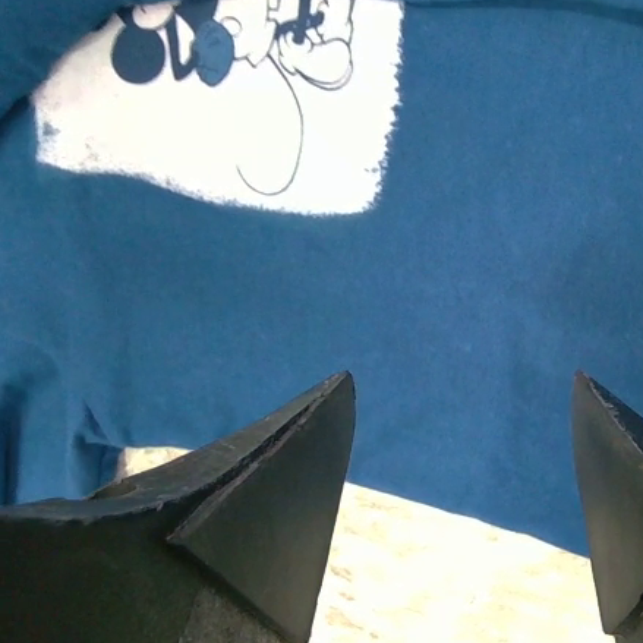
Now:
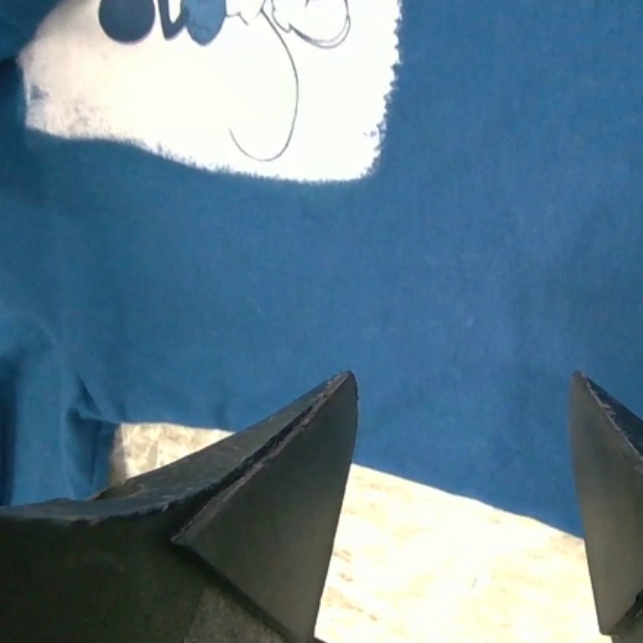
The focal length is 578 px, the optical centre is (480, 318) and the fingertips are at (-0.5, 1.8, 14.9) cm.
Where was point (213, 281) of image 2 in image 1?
[218, 309]
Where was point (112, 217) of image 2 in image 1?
[119, 247]
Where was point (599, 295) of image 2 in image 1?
[590, 321]
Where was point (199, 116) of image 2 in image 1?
[207, 152]
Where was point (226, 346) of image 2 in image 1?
[230, 371]
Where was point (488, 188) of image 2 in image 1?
[484, 222]
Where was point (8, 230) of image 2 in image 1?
[16, 260]
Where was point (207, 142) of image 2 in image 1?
[214, 177]
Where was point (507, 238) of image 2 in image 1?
[503, 268]
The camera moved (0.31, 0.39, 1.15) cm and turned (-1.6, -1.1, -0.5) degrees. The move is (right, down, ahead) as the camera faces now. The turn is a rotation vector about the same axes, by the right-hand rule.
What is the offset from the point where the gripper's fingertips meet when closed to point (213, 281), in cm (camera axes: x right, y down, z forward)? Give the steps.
In image 1: (218, 309)
Lens distortion: small
Corrected for the turn = (218, 309) rotated by (1.6, 1.1, 0.5) degrees = (231, 291)
Parallax in x = 231 − 213 = 18 px
Pixels from centre = 231 − 480 = -249 px
Depth = (focal length × move right − pixels from centre × move ahead) ÷ parallax = (578 × 0.31 − (-249) × 1.15) ÷ 18 = (179.18 − (-286.35)) ÷ 18 = 465.53 ÷ 18 = 25.9 cm
Right of the camera = (x − centre x) × depth ÷ focal length = (213 − 480) × 25.9 ÷ 578 = -12.0 cm
Down from the camera = (y − centre y) × depth ÷ focal length = (281 − 318) × 25.9 ÷ 578 = -1.7 cm
Offset = (right, down, depth) − fingertips = (-12.0, -1.7, 25.9) − (-0.5, 1.8, 14.9) = (-11.5, -3.5, 11.0) cm
Is that point where the fingertips would close? no
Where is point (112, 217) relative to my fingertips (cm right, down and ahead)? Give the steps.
In image 1: (119, 247)
Lens distortion: small
Corrected for the turn = (119, 247) rotated by (1.6, 1.1, 0.5) degrees = (134, 228)
Parallax in x = 134 − 112 = 22 px
Pixels from centre = 134 − 480 = -346 px
Depth = (focal length × move right − pixels from centre × move ahead) ÷ parallax = (578 × 0.31 − (-346) × 1.15) ÷ 22 = (179.18 − (-397.9)) ÷ 22 = 577.08 ÷ 22 = 26.2 cm
Right of the camera ≈ -16.9 cm
Down from the camera ≈ -4.6 cm
Offset = (right, down, depth) − fingertips = (-16.9, -4.6, 26.2) − (-0.5, 1.8, 14.9) = (-16.4, -6.4, 11.3) cm
Is that point where the fingertips would close? no
